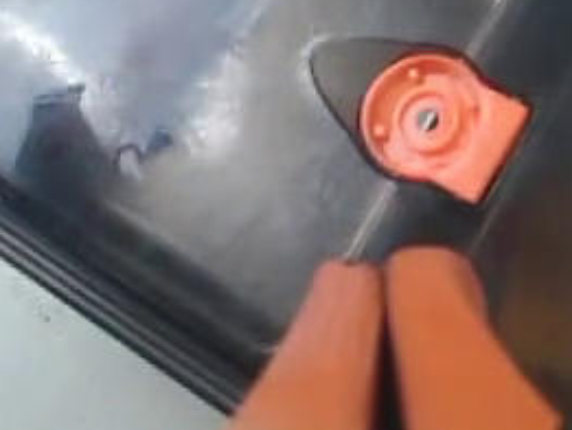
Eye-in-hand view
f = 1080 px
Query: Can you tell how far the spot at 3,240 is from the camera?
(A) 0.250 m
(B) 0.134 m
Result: A
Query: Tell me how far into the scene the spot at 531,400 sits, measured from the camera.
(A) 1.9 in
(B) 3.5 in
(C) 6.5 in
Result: B
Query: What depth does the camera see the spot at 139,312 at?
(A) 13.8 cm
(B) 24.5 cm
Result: B
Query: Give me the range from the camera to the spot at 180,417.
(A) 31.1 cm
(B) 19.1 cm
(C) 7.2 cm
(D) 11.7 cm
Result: A
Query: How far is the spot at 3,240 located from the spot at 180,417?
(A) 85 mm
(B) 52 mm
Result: A
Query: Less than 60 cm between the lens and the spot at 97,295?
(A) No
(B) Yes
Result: B
